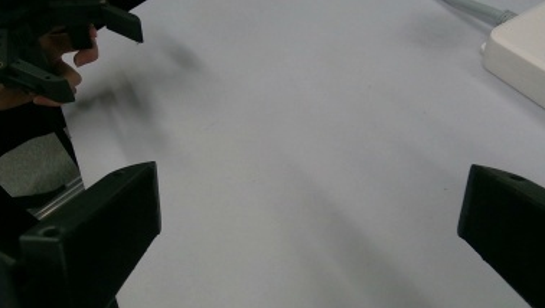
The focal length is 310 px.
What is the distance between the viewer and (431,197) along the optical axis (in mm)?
200

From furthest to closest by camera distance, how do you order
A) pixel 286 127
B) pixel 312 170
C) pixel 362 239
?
pixel 286 127 → pixel 312 170 → pixel 362 239

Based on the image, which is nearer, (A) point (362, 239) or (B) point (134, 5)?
(A) point (362, 239)

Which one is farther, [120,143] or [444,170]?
[120,143]

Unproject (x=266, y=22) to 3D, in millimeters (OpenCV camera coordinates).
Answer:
(-7, -156, 367)

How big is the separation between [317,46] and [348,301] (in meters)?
0.235

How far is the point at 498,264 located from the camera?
8.0cm

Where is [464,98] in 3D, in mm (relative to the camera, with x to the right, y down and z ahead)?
(144, -41, 230)

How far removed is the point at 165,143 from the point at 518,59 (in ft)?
0.962

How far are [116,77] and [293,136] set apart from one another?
27.4 centimetres

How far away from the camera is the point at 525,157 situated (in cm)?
19.4

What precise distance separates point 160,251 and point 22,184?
1.504 m

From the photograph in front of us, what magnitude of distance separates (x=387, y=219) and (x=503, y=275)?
0.125m

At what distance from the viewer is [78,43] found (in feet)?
1.030

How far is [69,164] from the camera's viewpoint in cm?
133.3

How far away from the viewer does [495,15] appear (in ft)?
0.825

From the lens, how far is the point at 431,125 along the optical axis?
22.7cm

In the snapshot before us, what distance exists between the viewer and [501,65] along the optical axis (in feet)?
0.725

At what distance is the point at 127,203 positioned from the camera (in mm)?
78

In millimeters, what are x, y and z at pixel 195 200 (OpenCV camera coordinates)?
(-63, 38, 258)

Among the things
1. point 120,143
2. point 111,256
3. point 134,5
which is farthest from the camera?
point 134,5

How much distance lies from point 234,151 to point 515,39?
0.732 feet

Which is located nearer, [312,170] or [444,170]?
[444,170]
